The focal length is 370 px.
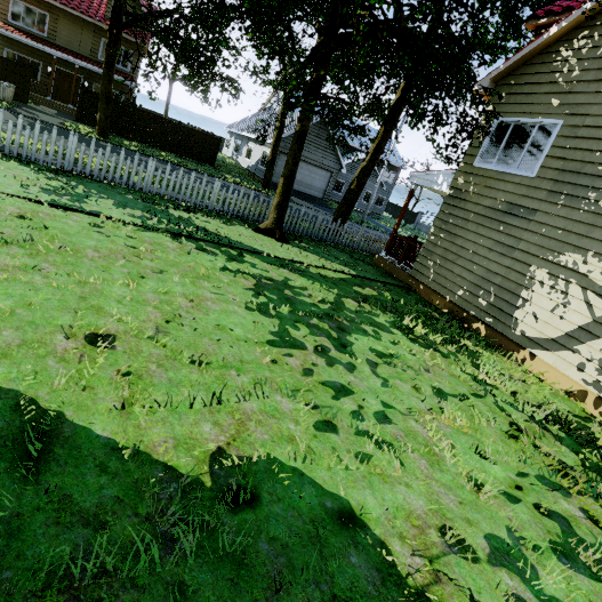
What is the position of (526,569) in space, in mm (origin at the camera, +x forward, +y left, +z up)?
(3142, -1887, -2227)

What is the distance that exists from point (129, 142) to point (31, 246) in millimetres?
20527

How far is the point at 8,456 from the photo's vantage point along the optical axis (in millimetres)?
2561

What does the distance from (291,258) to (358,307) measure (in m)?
2.62

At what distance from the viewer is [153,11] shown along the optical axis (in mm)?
19548

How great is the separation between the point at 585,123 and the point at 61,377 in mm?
10553

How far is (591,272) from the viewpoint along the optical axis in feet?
23.9

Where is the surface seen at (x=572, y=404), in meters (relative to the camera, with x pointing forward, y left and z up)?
(7.11, -5.35, -2.02)

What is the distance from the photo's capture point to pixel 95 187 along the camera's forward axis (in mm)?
9467

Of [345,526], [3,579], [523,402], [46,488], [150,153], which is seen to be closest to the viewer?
[3,579]

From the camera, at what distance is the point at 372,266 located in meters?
12.8

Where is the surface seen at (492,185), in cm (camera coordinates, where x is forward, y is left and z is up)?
(950, -523, 315)

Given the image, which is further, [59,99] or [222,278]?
[59,99]

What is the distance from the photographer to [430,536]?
10.2ft

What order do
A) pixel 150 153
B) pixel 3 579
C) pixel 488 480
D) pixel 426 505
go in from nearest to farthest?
pixel 3 579 → pixel 426 505 → pixel 488 480 → pixel 150 153

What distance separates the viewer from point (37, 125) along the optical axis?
31.2 ft

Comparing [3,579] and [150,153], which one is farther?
[150,153]

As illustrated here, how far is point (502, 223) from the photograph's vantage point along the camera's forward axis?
9151mm

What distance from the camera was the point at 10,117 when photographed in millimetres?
16229

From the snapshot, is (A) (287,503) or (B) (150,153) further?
(B) (150,153)

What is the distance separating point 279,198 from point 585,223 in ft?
25.4

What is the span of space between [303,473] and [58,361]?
243 centimetres

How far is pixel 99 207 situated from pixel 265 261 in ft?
12.3
